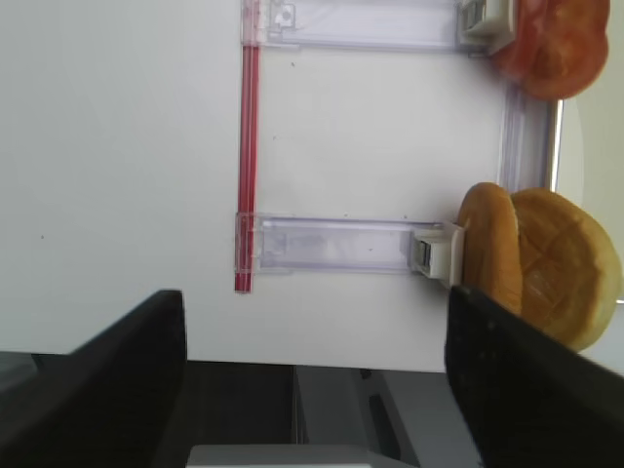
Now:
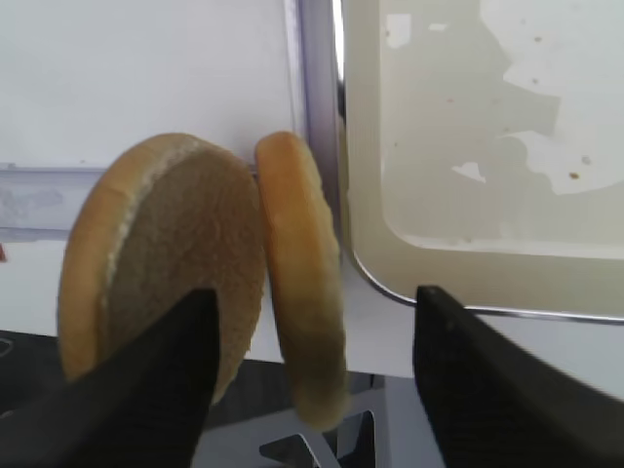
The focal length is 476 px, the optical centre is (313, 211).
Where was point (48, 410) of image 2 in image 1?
on the gripper
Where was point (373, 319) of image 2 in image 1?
hidden
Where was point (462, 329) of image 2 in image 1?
on the gripper
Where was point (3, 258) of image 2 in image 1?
[248, 290]
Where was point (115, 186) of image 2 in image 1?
[508, 195]
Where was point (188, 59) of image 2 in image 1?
[444, 156]
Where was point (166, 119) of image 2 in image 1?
[419, 189]
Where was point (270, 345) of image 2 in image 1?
hidden
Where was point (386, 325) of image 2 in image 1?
hidden
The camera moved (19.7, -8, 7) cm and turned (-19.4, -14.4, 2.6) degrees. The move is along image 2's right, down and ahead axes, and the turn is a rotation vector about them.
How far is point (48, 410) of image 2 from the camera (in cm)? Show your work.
Same point in image 1: it moves with the camera, so can't triangulate
Depth ≈ 6.7 cm
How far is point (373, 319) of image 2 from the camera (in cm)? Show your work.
Same point in image 1: hidden, so can't triangulate
Depth ≈ 20.9 cm
